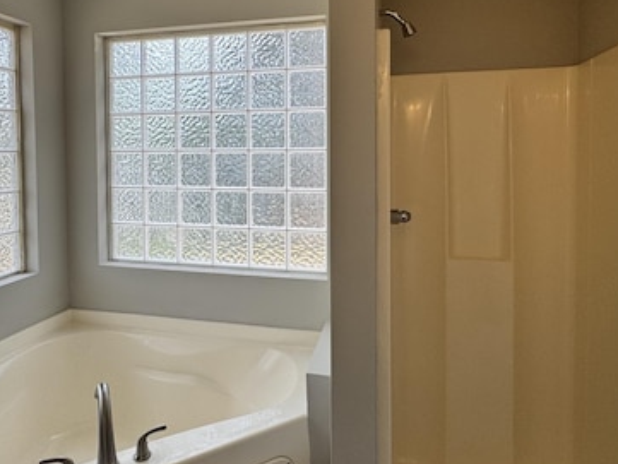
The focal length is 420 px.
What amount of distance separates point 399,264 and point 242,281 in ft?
2.71

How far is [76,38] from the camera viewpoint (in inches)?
84.5

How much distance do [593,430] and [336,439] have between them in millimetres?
1059

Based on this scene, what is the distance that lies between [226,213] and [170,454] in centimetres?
118

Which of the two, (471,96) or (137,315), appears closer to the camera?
(471,96)

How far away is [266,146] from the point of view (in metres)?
2.17

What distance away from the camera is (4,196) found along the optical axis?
207 cm

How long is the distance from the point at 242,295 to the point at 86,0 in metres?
1.83

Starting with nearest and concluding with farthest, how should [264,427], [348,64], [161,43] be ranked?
[348,64]
[264,427]
[161,43]

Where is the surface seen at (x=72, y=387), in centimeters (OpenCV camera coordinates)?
(-124, 78, 226)

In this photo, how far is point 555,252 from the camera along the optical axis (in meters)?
1.77

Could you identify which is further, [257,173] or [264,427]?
[257,173]

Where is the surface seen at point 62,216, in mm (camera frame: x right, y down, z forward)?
(-1414, -106, 2324)

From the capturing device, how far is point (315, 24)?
199cm

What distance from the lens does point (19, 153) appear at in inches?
83.2

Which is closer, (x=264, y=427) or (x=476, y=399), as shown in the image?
(x=264, y=427)

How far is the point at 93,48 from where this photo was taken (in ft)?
7.05

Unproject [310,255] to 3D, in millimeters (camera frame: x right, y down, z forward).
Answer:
(-2, 99, 2223)

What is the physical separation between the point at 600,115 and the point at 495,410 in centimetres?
122

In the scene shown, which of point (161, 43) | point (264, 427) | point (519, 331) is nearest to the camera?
point (264, 427)

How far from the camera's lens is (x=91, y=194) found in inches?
91.2

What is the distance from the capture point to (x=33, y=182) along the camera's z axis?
213 cm

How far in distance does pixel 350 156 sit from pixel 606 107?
0.98 m
